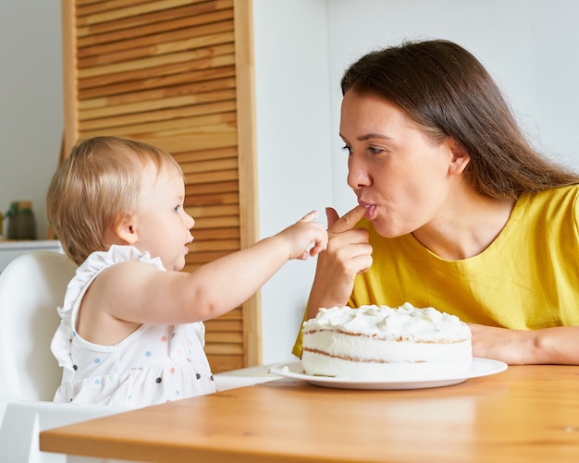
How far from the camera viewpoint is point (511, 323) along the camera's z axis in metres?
1.53

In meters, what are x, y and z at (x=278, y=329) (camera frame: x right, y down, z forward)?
(-0.04, 0.40, 3.12)

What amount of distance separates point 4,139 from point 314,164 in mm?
1897

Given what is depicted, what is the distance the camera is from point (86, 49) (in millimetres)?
3445

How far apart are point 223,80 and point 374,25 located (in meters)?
0.79

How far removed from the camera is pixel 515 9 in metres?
3.13

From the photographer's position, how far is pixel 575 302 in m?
1.49

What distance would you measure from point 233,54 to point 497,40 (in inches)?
43.3

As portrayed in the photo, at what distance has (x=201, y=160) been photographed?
123 inches

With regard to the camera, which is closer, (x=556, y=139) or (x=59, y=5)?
(x=556, y=139)

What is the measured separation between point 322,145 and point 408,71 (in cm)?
193

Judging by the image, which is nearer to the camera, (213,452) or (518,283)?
(213,452)

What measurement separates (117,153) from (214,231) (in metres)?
1.77

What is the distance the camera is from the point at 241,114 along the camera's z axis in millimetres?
3008

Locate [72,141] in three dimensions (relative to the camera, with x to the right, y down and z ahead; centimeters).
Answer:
(-99, -41, 346)

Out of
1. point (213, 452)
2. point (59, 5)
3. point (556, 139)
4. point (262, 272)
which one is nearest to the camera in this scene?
point (213, 452)

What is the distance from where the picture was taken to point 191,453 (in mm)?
604

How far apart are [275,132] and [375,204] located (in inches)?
65.3

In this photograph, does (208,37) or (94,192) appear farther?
(208,37)

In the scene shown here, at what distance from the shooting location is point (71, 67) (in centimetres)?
348

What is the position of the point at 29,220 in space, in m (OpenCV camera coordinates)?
(-1.34, -0.06, 3.92)

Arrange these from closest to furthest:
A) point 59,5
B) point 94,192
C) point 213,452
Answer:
1. point 213,452
2. point 94,192
3. point 59,5

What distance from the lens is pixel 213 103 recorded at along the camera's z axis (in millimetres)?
3100
